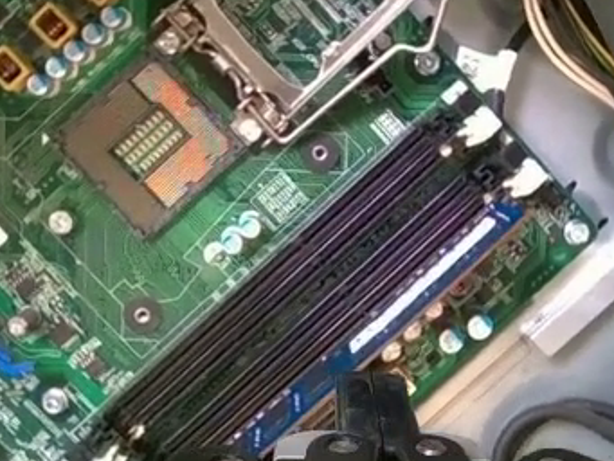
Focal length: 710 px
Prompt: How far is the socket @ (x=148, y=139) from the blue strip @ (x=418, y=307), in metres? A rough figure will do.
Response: Approx. 0.10 metres.

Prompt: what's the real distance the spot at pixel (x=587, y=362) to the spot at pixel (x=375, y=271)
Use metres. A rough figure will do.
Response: Approx. 0.09 metres.

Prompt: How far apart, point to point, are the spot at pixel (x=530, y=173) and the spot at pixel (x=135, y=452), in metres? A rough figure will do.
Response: Approx. 0.15 metres.

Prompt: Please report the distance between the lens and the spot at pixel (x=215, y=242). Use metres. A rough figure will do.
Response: Approx. 0.22 metres.

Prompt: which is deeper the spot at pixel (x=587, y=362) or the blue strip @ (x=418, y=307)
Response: The spot at pixel (x=587, y=362).

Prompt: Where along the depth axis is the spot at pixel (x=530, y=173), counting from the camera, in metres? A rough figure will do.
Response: Approx. 0.21 metres.

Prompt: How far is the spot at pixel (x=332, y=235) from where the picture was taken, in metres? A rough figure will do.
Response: Approx. 0.22 metres.

